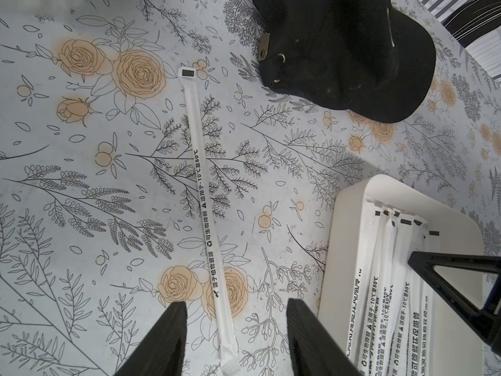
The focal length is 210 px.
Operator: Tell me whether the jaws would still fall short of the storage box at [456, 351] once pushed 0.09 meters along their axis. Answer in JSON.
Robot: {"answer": false}
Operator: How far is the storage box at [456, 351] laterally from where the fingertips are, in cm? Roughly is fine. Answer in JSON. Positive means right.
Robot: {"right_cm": 24}
